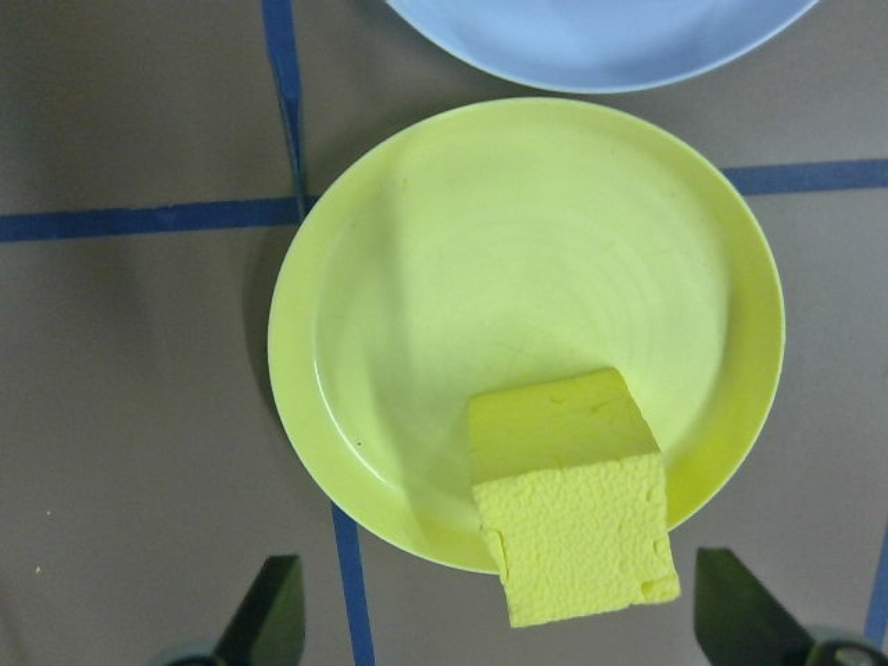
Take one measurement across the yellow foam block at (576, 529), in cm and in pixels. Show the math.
Physical size ≈ 8.3 cm
Edges: (551, 384), (592, 614)
Apparent size = √((592 - 551)² + (614 - 384)²) = 234 px
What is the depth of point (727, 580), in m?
0.129
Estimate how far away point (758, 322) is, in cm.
24.1
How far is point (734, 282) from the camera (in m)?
0.240
